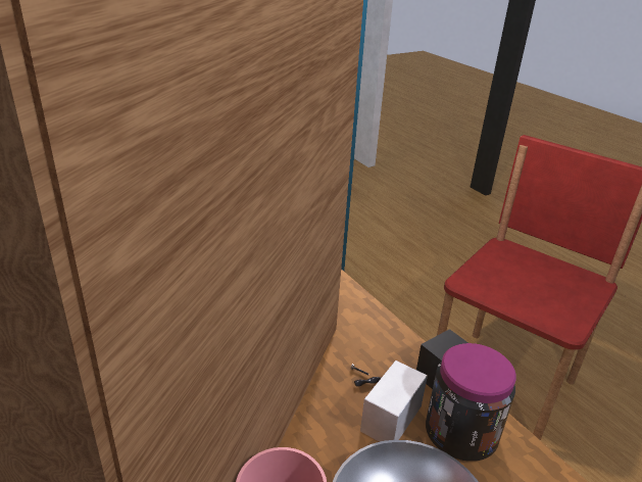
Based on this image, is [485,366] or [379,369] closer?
[485,366]

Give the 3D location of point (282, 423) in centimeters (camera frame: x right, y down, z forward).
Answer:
(-4.4, 20.5, 63.1)

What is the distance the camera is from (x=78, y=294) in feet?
0.816

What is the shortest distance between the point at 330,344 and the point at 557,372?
3.636ft

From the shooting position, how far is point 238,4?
1.073ft

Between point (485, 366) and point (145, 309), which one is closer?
point (145, 309)

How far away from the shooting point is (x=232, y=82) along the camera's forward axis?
1.116ft

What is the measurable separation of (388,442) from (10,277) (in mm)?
463

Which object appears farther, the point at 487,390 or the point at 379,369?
the point at 379,369

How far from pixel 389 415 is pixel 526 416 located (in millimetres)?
1502

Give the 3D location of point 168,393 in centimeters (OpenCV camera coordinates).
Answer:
(-9.5, 9.5, 34.8)

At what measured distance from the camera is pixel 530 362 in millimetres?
2152

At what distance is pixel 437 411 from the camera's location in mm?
623

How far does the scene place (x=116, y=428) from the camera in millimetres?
298

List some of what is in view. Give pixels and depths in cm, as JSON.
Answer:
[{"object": "box", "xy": [393, 402], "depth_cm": 62.9}, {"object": "jar", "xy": [471, 401], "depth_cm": 58.7}]

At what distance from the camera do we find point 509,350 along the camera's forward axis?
7.219 ft

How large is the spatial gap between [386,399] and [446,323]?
1.248m

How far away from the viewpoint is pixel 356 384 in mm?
717
